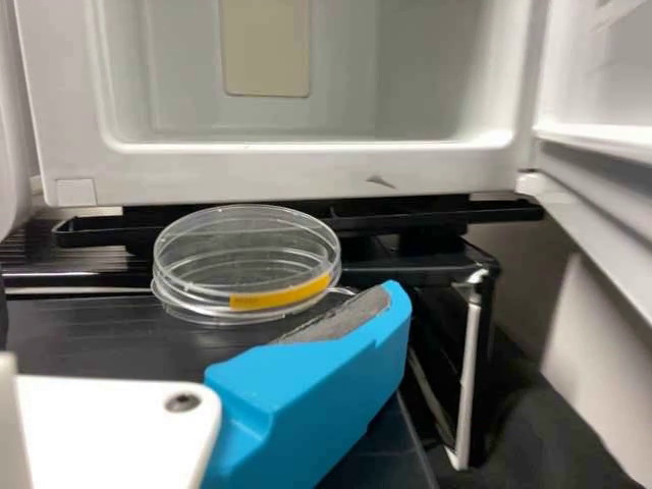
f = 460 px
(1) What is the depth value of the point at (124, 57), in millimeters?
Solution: roughly 339 millimeters
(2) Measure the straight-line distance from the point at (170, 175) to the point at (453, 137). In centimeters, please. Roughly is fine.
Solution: roughly 24 centimeters
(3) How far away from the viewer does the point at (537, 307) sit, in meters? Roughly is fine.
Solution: roughly 0.40 meters
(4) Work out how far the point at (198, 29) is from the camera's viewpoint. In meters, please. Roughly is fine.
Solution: roughly 0.50 meters
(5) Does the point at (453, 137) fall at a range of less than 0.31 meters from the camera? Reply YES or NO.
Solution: NO
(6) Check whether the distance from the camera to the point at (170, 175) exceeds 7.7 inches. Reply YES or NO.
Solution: YES
